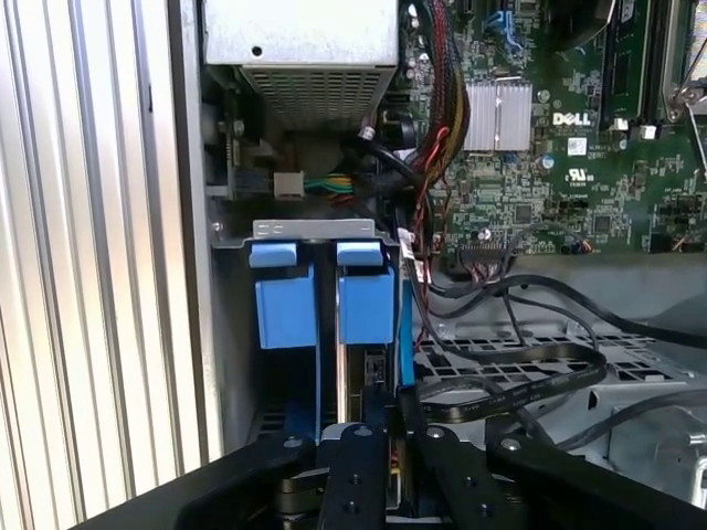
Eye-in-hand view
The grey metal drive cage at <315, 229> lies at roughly 0.159 m from the camera.
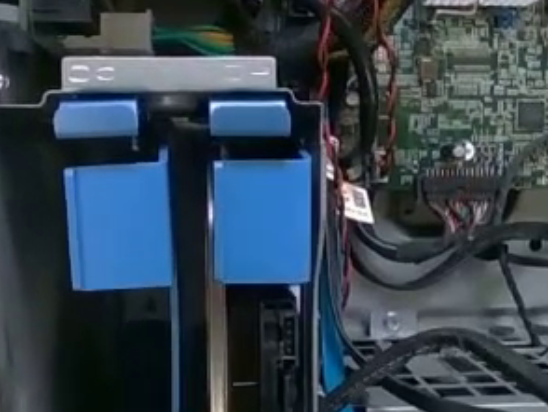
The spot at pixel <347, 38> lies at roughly 0.225 m from the camera.
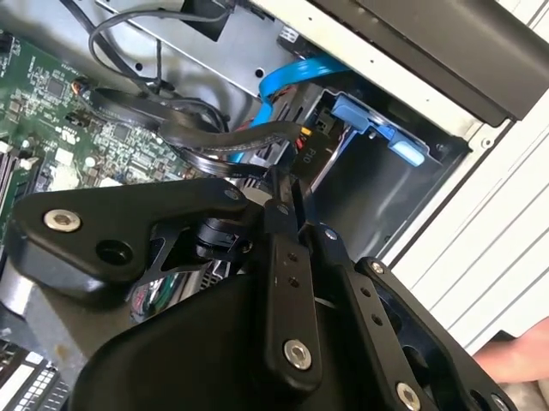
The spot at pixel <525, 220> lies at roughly 0.339 m from the camera.
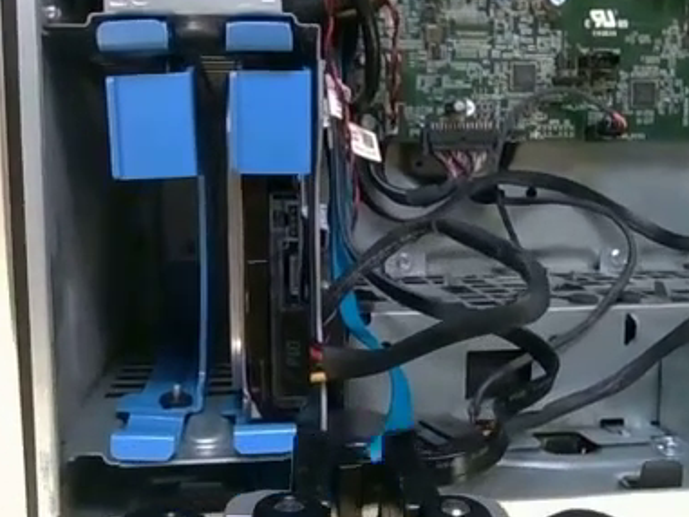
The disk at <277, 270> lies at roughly 0.190 m from the camera.
